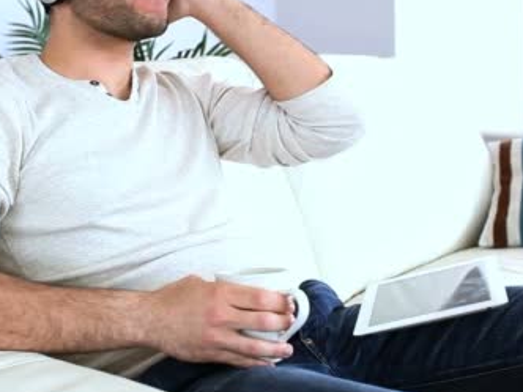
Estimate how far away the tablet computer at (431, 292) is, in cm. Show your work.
Opposite edges: (359, 311), (503, 280)
True span ≈ 19.6 cm
Span in the image = √((503 - 359)² + (311 - 280)²) = 147 px
Focal length ≈ 970 px
Distance = focal length · true span / span in the image = 970 · 19.6 / 147 = 129.3 cm
